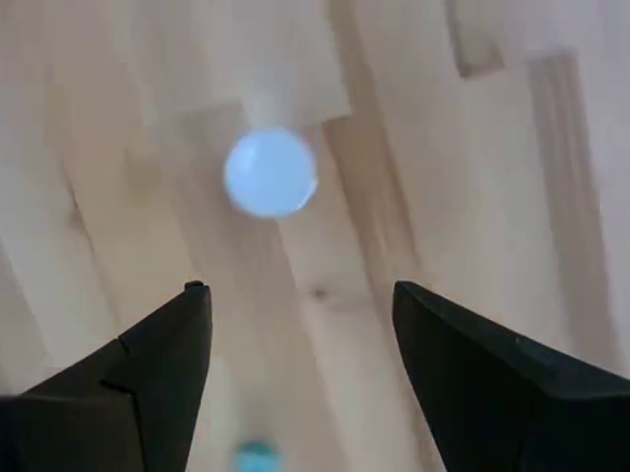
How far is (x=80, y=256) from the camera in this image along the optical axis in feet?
0.644

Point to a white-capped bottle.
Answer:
(271, 172)

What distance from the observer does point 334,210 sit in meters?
0.188

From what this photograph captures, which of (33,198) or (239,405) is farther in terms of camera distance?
(239,405)

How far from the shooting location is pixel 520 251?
191 millimetres

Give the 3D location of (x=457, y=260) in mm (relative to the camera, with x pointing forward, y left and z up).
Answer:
(193, -61, -11)

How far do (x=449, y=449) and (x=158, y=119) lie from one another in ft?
0.532

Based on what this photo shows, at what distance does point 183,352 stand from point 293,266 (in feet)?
0.388

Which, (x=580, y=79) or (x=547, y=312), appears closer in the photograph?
(x=580, y=79)

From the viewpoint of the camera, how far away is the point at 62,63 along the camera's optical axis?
174 millimetres

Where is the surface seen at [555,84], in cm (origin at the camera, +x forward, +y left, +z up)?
(17.4, -9.3, 5.9)

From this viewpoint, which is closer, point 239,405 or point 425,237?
point 425,237

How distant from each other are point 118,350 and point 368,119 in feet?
0.459

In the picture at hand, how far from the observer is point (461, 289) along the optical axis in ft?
0.644

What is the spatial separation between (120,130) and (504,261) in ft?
0.584

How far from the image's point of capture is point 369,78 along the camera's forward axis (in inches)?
6.86

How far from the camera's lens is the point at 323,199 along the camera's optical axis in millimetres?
187

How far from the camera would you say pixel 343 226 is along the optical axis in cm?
19.0
